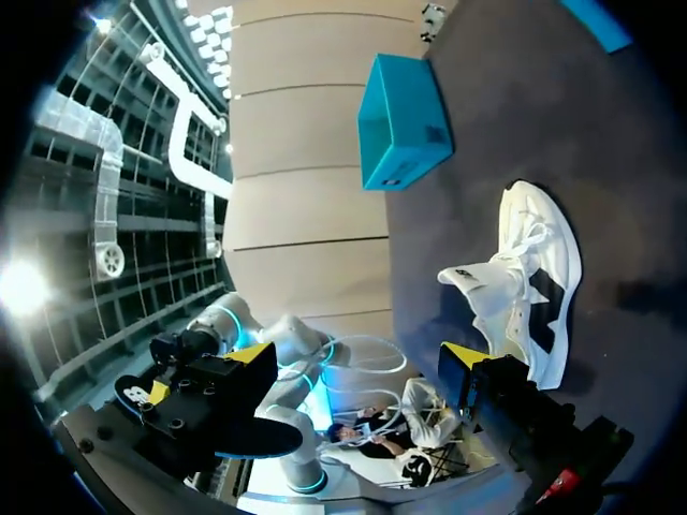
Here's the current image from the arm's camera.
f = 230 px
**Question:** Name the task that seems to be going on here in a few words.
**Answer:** Robotic handling of a shoe

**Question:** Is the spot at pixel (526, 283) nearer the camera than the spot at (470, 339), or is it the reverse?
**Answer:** the spot at pixel (526, 283)

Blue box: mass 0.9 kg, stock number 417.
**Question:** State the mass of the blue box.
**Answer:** The blue box has a mass of 0.9 kg.

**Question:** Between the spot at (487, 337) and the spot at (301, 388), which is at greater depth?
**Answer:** the spot at (301, 388)

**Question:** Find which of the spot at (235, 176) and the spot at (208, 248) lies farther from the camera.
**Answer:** the spot at (208, 248)

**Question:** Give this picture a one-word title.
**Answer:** Sneaker

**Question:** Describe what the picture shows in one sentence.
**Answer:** A sideways wide-angle view shows a white and black high-top sneaker and an open blue box on a dark grey surface, with black gripper parts, a white robot arm and a seated person nearby.

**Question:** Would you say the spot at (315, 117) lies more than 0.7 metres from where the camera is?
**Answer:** yep

